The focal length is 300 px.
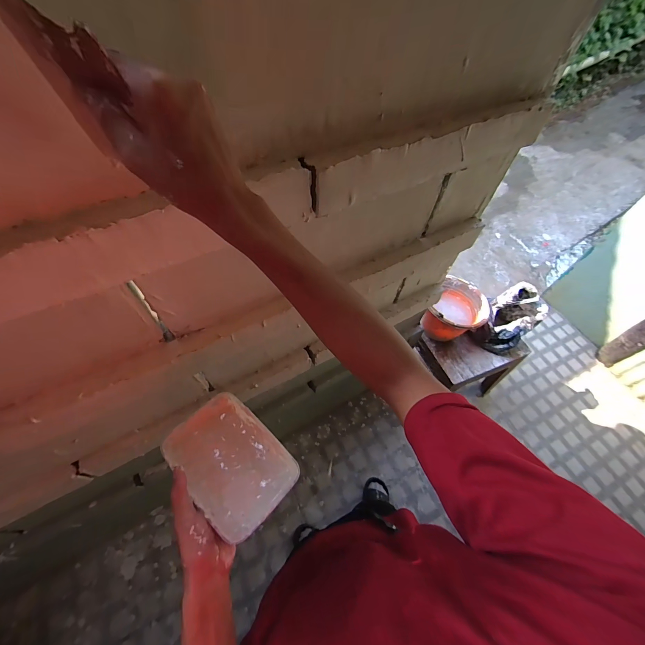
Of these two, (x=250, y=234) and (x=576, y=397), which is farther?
(x=576, y=397)

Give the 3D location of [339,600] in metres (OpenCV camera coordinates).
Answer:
(0.019, 0.301, 0.321)

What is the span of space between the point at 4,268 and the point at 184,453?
28.8 centimetres

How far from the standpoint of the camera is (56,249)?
30.7cm

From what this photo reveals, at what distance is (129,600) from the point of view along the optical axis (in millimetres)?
1103

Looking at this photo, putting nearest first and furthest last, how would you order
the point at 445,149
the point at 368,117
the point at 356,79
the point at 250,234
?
the point at 250,234 → the point at 356,79 → the point at 368,117 → the point at 445,149

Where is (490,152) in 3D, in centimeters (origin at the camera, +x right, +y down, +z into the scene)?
(31.2, -31.6, 55.1)

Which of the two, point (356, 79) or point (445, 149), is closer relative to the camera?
point (356, 79)

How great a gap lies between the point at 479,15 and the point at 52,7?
18.41 inches

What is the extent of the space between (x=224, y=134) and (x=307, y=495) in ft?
4.662

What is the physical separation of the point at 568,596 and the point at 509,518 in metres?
0.045

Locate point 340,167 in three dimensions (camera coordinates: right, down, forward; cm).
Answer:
(2.4, -21.3, 40.7)

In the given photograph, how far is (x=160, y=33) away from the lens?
26.1 centimetres

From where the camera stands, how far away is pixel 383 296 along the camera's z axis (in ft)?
2.821

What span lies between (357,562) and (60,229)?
1.674ft

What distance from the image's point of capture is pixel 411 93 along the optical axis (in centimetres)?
42.8

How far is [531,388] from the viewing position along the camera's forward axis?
1.677 metres

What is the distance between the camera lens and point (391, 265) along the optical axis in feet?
2.234

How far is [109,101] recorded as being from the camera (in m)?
0.214

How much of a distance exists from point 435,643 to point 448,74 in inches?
24.66

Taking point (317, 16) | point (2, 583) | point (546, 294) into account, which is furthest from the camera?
point (546, 294)

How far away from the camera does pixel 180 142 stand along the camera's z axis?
21.0cm
